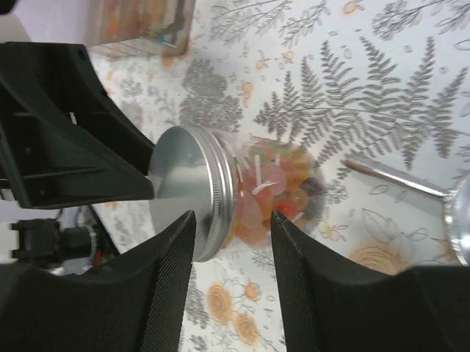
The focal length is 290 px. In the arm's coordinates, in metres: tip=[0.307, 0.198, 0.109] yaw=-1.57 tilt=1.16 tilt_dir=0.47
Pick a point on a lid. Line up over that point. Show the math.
Lid: at (189, 175)
Where the gripper would land: (233, 216)
Error right in the image ≈ -0.024 m
Error up in the image ≈ 0.022 m
Image right, in the arm's axes = (cos(yaw), sin(yaw)) = (cos(-1.57), sin(-1.57)) = (0.001, -1.000)
Image up, in the arm's axes = (-sin(yaw), cos(yaw)) = (1.000, 0.001)
Move = error right * image right + error up * image up = -0.024 * (0.001, -1.000) + 0.022 * (1.000, 0.001) = (0.022, 0.024) m
New position = tip + move = (0.307, 0.198) + (0.022, 0.024) = (0.329, 0.222) m
Distance to move = sqrt(0.022^2 + 0.024^2) = 0.033 m
Lined up before moving (within 0.02 m)? 0.033 >= 0.02, so no
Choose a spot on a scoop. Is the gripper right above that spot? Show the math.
Scoop: at (456, 198)
Where the gripper would land: (233, 216)
Error right in the image ≈ 0.084 m
Error up in the image ≈ 0.009 m
Image right, in the arm's axes = (cos(yaw), sin(yaw)) = (cos(-1.57), sin(-1.57)) = (0.001, -1.000)
Image up, in the arm's axes = (-sin(yaw), cos(yaw)) = (1.000, 0.001)
Move = error right * image right + error up * image up = 0.084 * (0.001, -1.000) + 0.009 * (1.000, 0.001) = (0.009, -0.084) m
New position = tip + move = (0.307, 0.198) + (0.009, -0.084) = (0.316, 0.114) m
Distance to move = sqrt(0.009^2 + (-0.084)^2) = 0.084 m
Lined up (within 0.02 m)? 0.084 >= 0.02, so no
